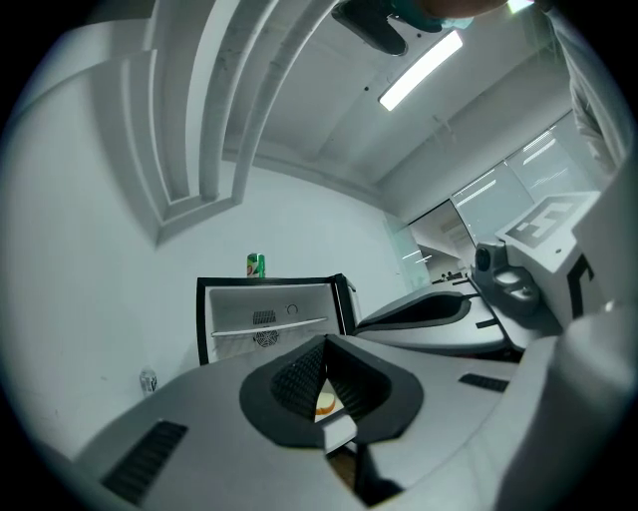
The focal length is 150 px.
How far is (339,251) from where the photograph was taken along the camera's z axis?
1.480 metres

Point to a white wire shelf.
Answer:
(270, 328)

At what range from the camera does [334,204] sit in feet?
5.990

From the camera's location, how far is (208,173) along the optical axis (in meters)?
0.840

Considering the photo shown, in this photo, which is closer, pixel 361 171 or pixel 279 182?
pixel 279 182

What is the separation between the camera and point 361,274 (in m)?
1.497

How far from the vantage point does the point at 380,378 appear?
0.053 metres

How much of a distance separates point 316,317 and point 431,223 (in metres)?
2.996

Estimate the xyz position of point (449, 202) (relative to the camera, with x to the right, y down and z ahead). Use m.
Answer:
(2.248, -0.952, 2.041)

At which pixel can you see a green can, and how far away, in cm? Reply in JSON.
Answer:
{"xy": [256, 264], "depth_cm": 50.9}

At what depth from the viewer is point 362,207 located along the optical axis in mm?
2186

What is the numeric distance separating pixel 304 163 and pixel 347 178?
2.682ft

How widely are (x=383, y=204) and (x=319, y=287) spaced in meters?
2.751

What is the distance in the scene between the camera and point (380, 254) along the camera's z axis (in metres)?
1.851

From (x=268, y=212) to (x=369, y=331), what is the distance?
4.315ft

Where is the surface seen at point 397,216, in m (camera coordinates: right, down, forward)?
(1.569, -0.822, 2.760)

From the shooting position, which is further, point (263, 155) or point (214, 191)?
point (263, 155)

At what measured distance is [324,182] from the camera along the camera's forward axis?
1.983 m

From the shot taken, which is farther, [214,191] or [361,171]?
[361,171]
